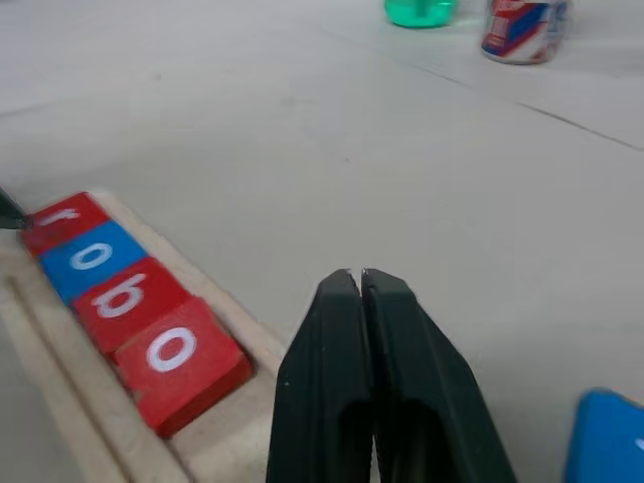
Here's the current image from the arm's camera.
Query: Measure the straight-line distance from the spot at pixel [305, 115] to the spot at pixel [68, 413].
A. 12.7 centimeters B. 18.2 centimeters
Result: B. 18.2 centimeters
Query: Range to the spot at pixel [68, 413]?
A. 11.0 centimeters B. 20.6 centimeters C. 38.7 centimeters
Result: A. 11.0 centimeters
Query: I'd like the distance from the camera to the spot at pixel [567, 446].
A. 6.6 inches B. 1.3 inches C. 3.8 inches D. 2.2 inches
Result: C. 3.8 inches
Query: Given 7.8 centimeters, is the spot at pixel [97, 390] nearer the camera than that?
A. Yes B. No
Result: B. No
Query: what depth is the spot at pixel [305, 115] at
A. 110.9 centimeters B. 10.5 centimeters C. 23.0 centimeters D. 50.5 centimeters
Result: C. 23.0 centimeters
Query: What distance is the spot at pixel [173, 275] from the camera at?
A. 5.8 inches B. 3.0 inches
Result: A. 5.8 inches
